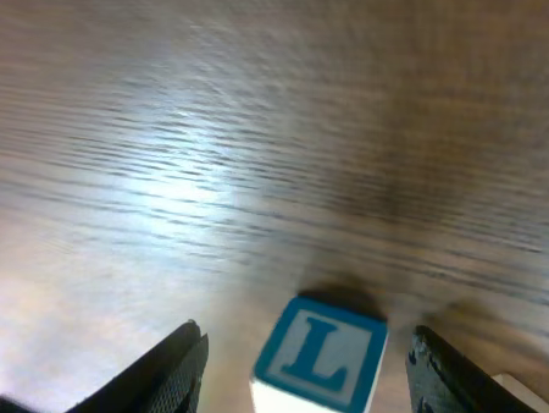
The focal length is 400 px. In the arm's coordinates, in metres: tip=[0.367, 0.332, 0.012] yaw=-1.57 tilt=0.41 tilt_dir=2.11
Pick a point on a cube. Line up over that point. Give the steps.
Cube: at (314, 378)
Going straight down, the gripper lands at: (330, 282)
Offset right in the image ≈ 0.004 m
Offset up in the image ≈ -0.007 m
Image right, in the arm's axes = (cos(yaw), sin(yaw)) = (cos(-1.57), sin(-1.57)) = (0.001, -1.000)
Image up, in the arm's axes = (-sin(yaw), cos(yaw)) = (1.000, 0.001)
Move = offset right × image right + offset up × image up = 0.004 × (0.001, -1.000) + (-0.007) × (1.000, 0.001) = (-0.007, -0.004) m
Goal = tip + move = (0.367, 0.332) + (-0.007, -0.004) = (0.360, 0.328) m
Length of the move = √((-0.007)² + (-0.004)²) = 0.008 m
Lined up already (within 0.02 m)? 0.008 < 0.02, so yes
